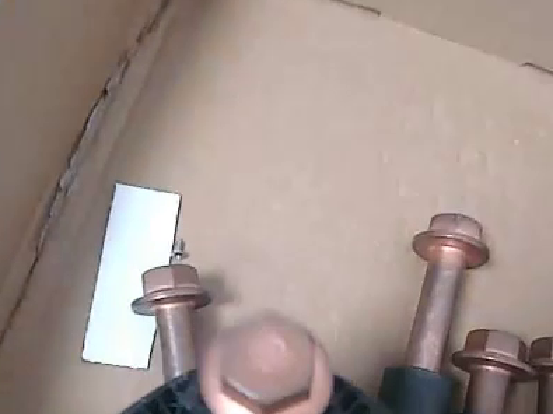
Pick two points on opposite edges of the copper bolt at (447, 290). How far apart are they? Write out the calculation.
Actual size ~ 3.7 cm
Opposite edges: (444, 351), (453, 212)
Size in the image = sqrt((453 - 444)**2 + (351 - 212)**2) = 139 px
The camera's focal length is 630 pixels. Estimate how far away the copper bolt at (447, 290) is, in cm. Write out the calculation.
Distance from the camera = focal length * actual size / size in the image = 630 * 3.7 / 139 = 16.8 cm
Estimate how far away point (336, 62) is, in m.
0.19
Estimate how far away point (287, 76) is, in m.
0.19
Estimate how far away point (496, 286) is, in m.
0.18
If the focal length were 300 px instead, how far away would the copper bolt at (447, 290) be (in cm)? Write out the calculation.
Distance from the camera = focal length * actual size / size in the image = 300 * 3.7 / 139 = 8.0 cm
